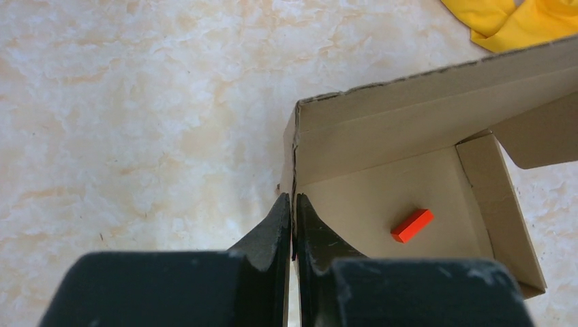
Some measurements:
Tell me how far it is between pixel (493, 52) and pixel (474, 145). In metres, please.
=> About 0.163 metres, straight-line.
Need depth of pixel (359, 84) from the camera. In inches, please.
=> Around 15.7 inches.
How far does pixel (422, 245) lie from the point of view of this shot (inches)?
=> Somewhere near 14.4 inches.
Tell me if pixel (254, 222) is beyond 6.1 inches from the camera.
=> Yes
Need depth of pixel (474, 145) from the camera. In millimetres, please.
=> It's roughly 358 millimetres from the lens.
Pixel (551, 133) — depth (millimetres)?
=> 239 millimetres, roughly.
